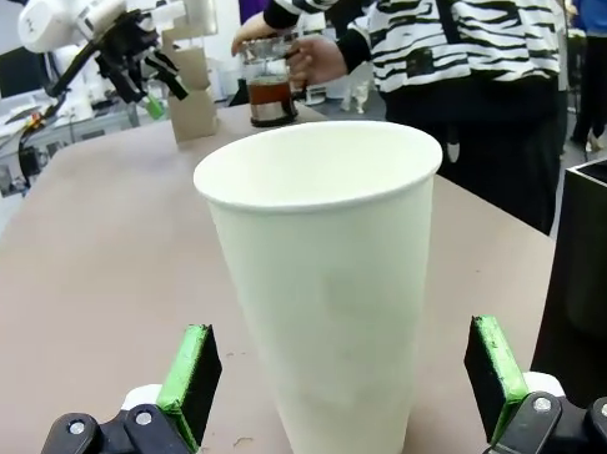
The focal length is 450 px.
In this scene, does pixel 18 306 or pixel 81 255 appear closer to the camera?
pixel 18 306

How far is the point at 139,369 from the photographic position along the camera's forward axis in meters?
0.30

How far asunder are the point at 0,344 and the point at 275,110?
2.234 ft

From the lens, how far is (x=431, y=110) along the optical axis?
0.62 meters

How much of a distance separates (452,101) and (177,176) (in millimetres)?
422

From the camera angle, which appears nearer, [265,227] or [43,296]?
[265,227]

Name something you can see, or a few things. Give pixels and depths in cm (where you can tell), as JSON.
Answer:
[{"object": "drink", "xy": [269, 97], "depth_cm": 87.2}, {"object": "glass pitcher", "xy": [269, 72]}]

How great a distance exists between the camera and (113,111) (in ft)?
7.41

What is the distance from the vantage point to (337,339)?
150mm

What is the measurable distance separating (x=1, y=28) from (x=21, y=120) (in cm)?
455.7

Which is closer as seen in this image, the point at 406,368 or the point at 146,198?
the point at 406,368

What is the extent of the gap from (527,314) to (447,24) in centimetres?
42.8

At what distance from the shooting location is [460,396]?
0.25 metres

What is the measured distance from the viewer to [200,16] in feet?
19.83

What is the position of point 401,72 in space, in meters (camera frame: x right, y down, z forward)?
(0.142, -0.225, 0.627)

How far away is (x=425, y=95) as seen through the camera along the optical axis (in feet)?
2.03

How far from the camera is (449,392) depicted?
0.25 m

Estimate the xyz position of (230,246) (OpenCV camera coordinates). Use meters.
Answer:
(-0.024, 0.006, 0.147)
